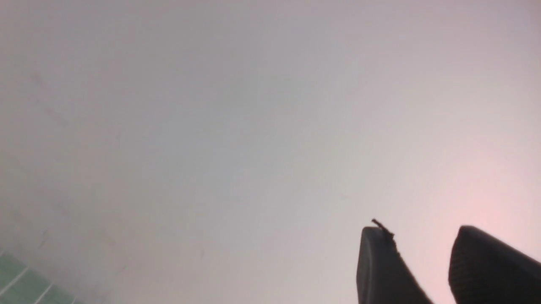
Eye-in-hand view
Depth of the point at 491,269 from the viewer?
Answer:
95 mm
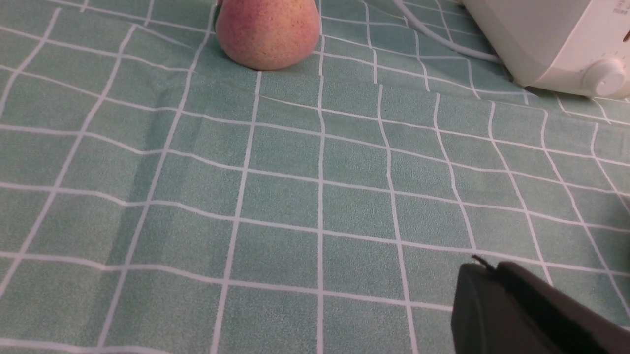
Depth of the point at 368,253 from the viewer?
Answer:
254 mm
